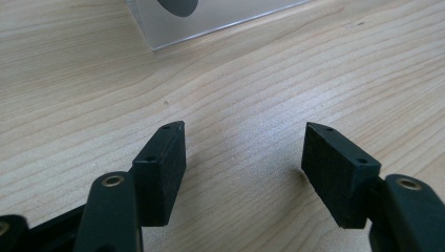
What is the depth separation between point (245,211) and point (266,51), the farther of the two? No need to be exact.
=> About 6 cm
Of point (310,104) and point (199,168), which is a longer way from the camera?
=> Point (310,104)
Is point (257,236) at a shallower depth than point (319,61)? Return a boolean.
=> True
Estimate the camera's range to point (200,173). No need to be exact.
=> About 14 cm
